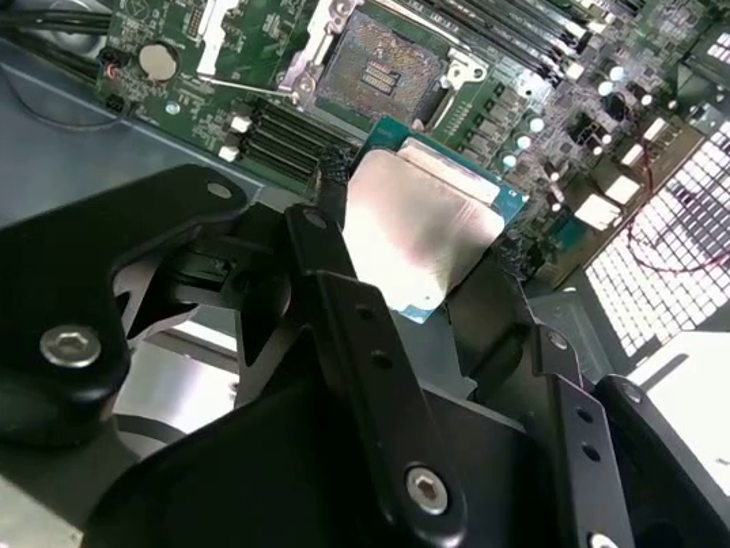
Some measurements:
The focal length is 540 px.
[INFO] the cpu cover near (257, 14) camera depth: 284 mm.
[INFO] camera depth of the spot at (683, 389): 253 mm.
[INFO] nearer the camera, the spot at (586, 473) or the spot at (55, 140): The spot at (586, 473).
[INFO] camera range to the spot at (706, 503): 90 mm.
